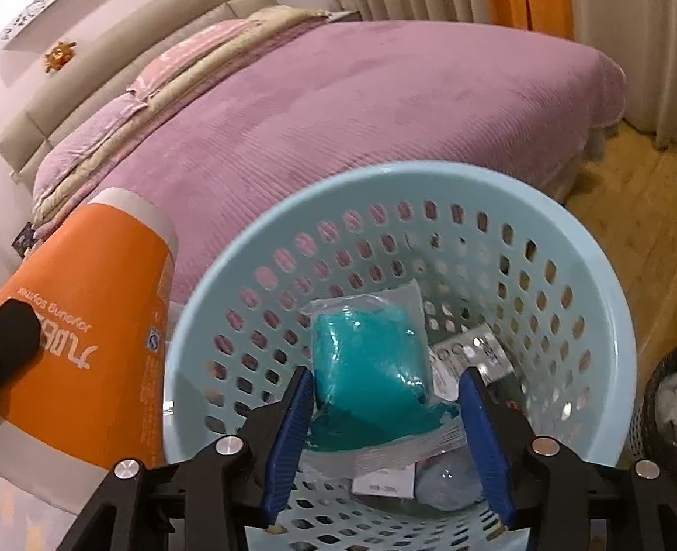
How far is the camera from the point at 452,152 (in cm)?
52.1

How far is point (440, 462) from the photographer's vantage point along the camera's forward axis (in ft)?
0.864

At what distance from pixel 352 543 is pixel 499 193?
0.749 feet

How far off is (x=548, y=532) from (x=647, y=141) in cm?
164.0

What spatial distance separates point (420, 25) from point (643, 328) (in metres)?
1.160

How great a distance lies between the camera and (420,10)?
1.514 m

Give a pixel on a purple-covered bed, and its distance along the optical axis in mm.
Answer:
(367,116), 658 mm

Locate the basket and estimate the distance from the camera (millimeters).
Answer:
[594, 285], 139 millimeters

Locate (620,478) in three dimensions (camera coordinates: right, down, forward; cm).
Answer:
(6.1, 4.5, 5.1)

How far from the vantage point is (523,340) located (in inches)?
10.18

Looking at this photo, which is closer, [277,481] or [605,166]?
[277,481]

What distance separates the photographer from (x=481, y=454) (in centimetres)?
7.8

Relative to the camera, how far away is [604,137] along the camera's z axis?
77.9 centimetres

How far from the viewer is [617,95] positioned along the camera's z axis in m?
0.673

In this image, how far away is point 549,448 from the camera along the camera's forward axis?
0.064m

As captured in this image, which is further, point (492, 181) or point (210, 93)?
point (210, 93)

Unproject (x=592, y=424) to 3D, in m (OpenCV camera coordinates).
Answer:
(0.102, 0.061, 0.110)

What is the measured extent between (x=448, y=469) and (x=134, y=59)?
223.8 centimetres

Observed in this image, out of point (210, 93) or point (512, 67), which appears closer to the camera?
point (512, 67)
